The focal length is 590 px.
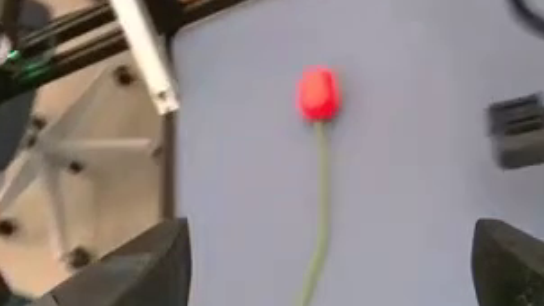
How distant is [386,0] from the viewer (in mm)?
546

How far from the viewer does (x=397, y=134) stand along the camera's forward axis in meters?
0.479

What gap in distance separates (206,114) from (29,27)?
0.322m

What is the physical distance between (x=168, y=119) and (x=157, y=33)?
105mm

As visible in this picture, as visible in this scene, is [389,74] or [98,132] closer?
[389,74]

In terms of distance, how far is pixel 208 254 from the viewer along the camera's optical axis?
512mm

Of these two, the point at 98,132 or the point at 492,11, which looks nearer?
the point at 492,11

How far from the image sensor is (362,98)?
1.671 ft

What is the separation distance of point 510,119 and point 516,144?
2.3cm

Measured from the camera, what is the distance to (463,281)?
40.4cm

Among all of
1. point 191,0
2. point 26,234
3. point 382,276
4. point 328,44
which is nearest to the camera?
point 382,276

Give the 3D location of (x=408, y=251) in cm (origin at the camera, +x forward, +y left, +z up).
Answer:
(43.2, -10.1, -7.3)

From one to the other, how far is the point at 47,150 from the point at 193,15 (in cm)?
129.9

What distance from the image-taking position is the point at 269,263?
481mm

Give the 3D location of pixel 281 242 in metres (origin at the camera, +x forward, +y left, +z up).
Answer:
(0.484, -0.009, -0.073)

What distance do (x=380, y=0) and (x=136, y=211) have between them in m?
1.319

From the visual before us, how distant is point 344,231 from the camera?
1.516 ft

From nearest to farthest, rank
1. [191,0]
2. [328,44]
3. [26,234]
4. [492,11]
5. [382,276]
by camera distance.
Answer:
[382,276]
[492,11]
[328,44]
[191,0]
[26,234]

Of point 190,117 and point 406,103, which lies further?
point 190,117

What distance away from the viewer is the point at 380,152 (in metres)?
0.479

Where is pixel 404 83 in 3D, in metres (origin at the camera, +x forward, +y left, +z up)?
(0.496, -0.114, 0.060)

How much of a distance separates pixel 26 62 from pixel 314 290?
0.490 meters

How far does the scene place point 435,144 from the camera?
0.460m
